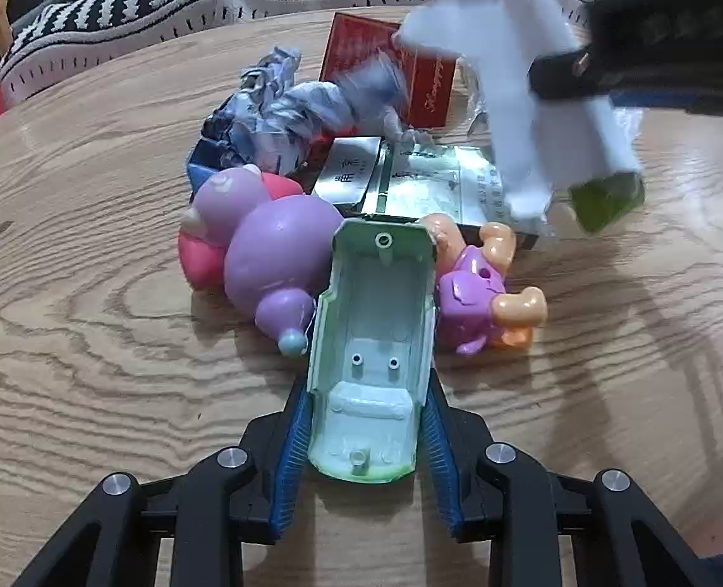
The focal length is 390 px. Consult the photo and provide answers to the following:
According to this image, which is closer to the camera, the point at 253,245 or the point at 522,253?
the point at 253,245

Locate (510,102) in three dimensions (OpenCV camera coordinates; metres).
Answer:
(0.062, -0.079, 0.139)

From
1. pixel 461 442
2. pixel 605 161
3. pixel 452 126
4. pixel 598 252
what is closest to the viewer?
pixel 461 442

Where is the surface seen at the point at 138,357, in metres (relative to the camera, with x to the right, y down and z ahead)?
(-0.092, 0.027, 0.140)

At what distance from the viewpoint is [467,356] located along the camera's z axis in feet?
0.467

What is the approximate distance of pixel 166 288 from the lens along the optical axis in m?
0.158

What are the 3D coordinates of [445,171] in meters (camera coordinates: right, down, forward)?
(0.040, -0.058, 0.177)

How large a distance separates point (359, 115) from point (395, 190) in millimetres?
52

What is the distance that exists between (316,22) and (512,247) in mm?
350

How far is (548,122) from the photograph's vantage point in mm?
128

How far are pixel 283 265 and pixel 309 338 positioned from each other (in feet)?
0.083

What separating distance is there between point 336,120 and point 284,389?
13.1cm

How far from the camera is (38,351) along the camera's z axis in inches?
5.45

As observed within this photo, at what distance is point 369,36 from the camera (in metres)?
0.190

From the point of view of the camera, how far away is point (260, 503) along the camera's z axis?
68 millimetres

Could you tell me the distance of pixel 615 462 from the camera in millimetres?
116

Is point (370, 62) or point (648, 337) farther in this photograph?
point (370, 62)

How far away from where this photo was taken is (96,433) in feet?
0.398

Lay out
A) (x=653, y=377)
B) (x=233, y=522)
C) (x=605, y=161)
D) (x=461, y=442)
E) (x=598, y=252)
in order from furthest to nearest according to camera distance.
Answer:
(x=598, y=252) → (x=653, y=377) → (x=605, y=161) → (x=461, y=442) → (x=233, y=522)

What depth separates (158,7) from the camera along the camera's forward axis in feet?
1.769

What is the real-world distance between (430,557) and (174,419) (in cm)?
10.2

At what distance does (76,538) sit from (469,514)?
0.250 ft
